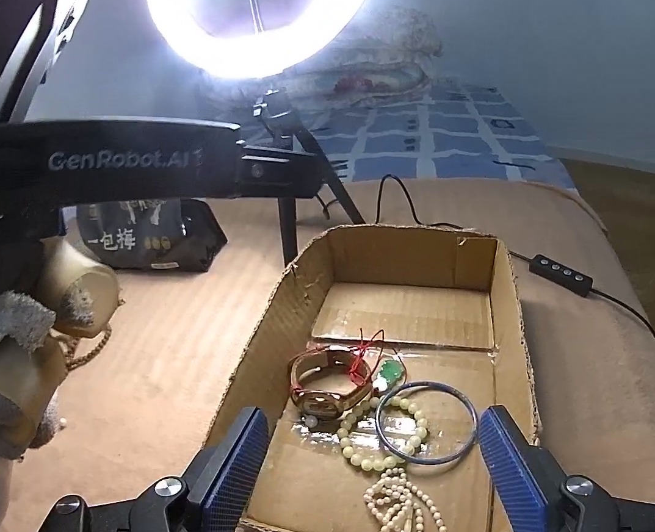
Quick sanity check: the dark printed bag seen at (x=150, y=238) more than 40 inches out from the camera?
Nope
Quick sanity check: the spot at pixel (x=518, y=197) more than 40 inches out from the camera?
Nope
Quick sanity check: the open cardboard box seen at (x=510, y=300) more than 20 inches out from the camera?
Nope
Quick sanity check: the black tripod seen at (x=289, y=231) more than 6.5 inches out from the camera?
Yep
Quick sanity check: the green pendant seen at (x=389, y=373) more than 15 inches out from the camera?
Nope
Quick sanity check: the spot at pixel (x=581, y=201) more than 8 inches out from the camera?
Yep
